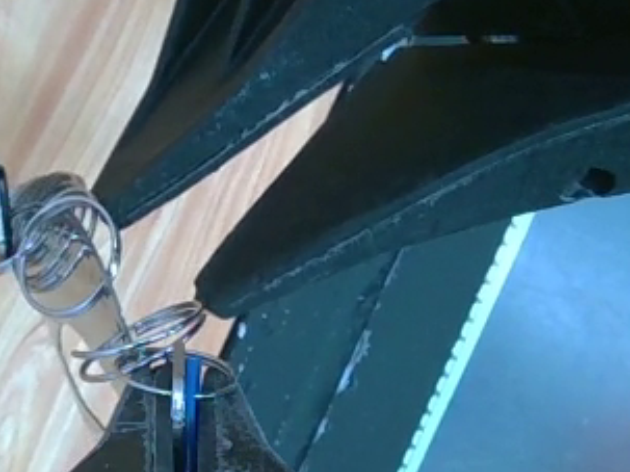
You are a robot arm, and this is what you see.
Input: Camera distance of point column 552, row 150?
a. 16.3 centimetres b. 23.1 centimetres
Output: a
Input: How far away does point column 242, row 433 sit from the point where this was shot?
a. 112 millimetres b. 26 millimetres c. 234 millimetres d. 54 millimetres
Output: a
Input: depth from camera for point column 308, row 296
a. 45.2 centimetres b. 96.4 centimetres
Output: a
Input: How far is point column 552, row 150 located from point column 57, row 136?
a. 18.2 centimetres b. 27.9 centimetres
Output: b
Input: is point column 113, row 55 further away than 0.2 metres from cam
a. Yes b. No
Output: a
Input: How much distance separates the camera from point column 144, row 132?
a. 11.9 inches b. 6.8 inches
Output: b
